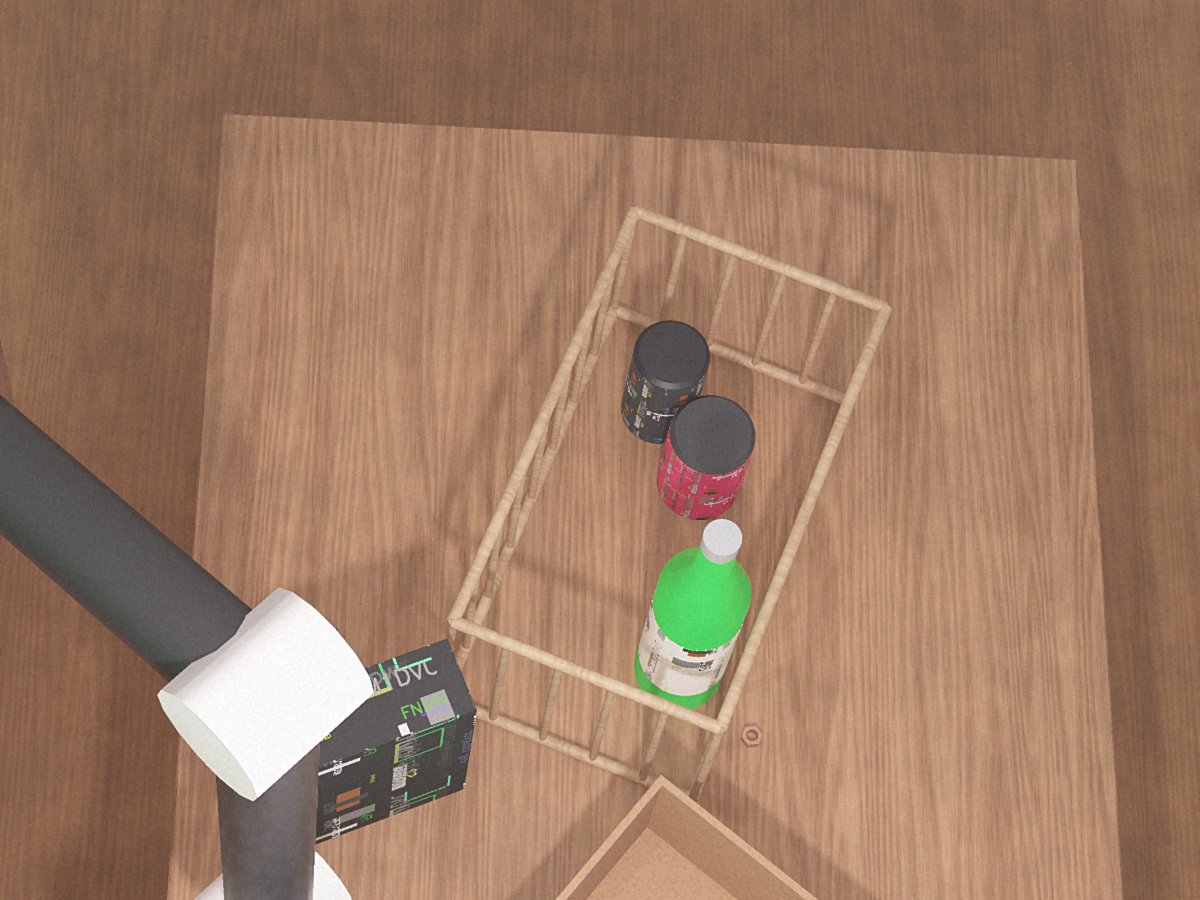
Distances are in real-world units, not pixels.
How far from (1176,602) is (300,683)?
1837 mm

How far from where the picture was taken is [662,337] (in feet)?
8.262

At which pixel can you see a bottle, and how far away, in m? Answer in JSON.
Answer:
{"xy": [694, 619], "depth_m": 2.332}

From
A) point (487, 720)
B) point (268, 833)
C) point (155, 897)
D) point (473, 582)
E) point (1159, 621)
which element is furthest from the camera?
point (1159, 621)

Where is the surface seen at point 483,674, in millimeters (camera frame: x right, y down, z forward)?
(-99, 192, 2510)

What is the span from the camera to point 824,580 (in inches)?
101.32

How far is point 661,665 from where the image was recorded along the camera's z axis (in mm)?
2433

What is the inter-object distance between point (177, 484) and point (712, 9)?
0.900 metres

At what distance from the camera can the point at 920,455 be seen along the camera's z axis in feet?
8.631

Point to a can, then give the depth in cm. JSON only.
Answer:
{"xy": [705, 457], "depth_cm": 249.0}

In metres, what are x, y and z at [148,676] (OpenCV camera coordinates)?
(-0.492, 0.247, 3.204)

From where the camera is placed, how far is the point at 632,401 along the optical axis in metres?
2.562

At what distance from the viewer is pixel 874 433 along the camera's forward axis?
2635 mm

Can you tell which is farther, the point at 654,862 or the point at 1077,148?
the point at 1077,148

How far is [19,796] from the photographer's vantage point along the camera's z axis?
313.8cm

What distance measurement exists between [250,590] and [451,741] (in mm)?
288

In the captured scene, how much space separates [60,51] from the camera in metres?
3.509

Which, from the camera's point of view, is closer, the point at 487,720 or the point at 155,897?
the point at 487,720

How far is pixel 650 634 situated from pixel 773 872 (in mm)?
222
